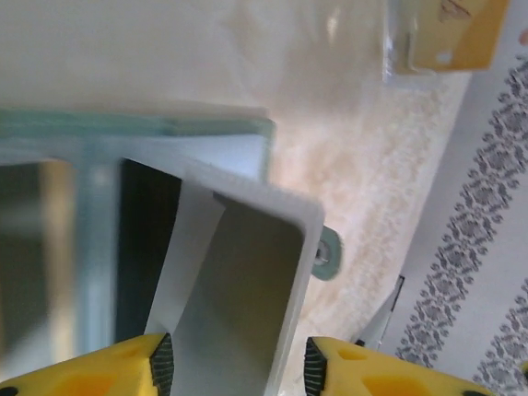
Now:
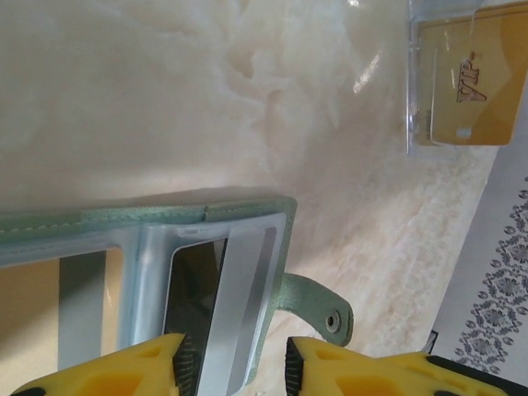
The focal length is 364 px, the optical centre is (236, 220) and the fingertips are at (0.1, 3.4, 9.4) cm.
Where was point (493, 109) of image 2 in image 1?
[476, 28]
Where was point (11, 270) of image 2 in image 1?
out of view
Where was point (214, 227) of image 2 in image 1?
[182, 142]
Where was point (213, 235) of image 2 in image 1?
[181, 152]
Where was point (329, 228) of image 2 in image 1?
[307, 161]
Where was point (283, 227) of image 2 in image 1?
[260, 153]
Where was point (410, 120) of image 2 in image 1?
[388, 45]
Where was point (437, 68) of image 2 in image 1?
out of view
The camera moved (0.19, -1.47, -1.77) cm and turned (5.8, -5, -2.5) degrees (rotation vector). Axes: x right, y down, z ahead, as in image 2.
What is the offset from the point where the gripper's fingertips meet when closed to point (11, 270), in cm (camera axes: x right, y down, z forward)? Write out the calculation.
In image 1: out of view, so can't triangulate
Depth by eye ≈ 8.4 cm
Right of the camera = (x - centre x) × depth / focal length = (11 - 236) × 8.4 / 364 = -5.2 cm
Down from the camera = (y - centre y) × depth / focal length = (270 - 220) × 8.4 / 364 = 1.2 cm
From the fingertips = (right, down, depth) - fingertips = (-5.2, 1.2, 8.4) - (0.1, 3.4, 9.4) = (-5.3, -2.2, -1.0) cm
Would the fingertips close on that exact spot? no
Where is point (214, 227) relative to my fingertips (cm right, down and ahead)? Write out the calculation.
In image 1: (182, 142)
Lens distortion: small
With the camera's turn undone = (182, 142) rotated by (-5.8, 5, 2.5) degrees = (217, 179)
Parallax in y = 179 - 227 = -48 px
Pixels from centre = 179 - 220 = -41 px
Depth = (focal length × move down - pixels from centre × move ahead) / parallax = (364 × (-1.47) - (-41) × (-1.77)) / (-48) = (-535.08 - 72.57) / (-48) = -607.65 / (-48) = 12.7 cm
Right of the camera = (x - centre x) × depth / focal length = (214 - 236) × 12.7 / 364 = -0.8 cm
Down from the camera = (y - centre y) × depth / focal length = (227 - 220) × 12.7 / 364 = 0.2 cm
From the fingertips = (right, down, depth) - fingertips = (-0.8, 0.2, 12.7) - (0.1, 3.4, 9.4) = (-0.9, -3.2, 3.3) cm
Would the fingertips close on that exact spot? no
